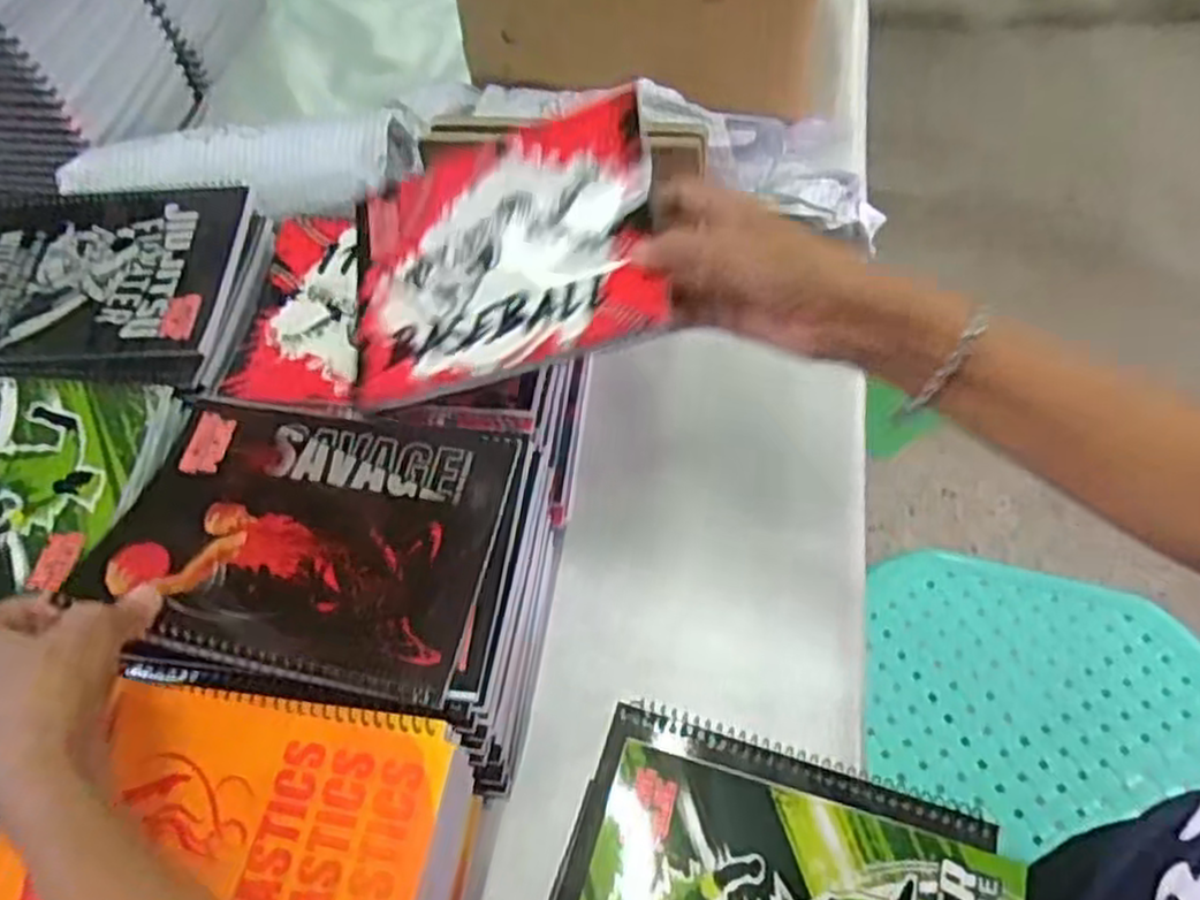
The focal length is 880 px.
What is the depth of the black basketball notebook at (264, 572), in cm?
45.7
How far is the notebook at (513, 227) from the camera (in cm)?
48.8
